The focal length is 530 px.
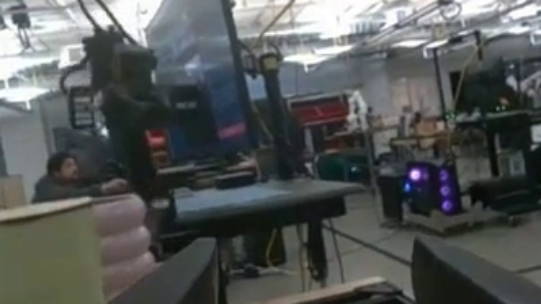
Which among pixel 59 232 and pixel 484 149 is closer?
pixel 59 232

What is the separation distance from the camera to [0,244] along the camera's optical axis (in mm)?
313

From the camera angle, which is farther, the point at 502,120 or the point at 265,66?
the point at 502,120

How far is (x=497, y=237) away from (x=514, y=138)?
113.6cm

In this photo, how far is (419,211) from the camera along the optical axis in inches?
189.51

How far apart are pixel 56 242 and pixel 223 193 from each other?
1.130 m

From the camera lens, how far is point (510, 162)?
4.899m

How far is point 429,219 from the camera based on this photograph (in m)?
4.714

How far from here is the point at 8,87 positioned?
5.268m

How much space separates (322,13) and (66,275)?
17.875ft

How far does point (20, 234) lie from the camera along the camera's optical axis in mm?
315

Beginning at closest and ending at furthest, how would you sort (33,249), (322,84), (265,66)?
(33,249) < (265,66) < (322,84)

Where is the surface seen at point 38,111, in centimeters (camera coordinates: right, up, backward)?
(-233.6, 40.2, -530.9)

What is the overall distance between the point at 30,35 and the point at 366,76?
3.446 m

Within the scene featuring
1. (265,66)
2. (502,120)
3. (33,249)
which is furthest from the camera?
(502,120)

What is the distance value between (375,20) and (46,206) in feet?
18.619

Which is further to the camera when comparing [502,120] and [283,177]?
[502,120]

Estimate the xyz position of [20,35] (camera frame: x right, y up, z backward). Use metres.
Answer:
(-2.477, 1.157, -5.228)

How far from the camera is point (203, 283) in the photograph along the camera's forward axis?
0.286 ft

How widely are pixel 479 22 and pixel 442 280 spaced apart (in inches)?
249.11

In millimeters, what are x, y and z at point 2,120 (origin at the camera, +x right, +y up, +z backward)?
(-2661, 316, -5222)

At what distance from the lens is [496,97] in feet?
16.031

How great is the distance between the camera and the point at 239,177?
159.8 cm
